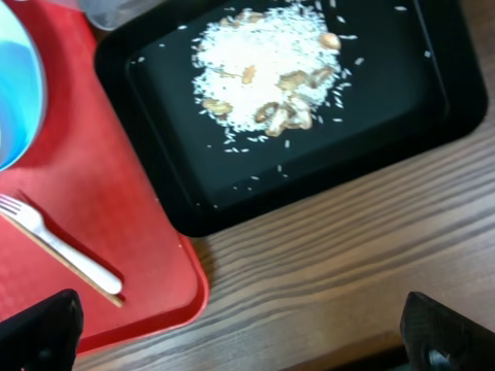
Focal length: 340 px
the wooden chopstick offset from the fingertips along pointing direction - 22.1cm
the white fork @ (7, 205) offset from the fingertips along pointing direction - 23.9cm
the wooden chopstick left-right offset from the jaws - 20.0cm left
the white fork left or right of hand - Left
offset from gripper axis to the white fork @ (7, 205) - 25.0cm left / 9.6cm down
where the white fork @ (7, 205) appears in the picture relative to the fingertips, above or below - Above
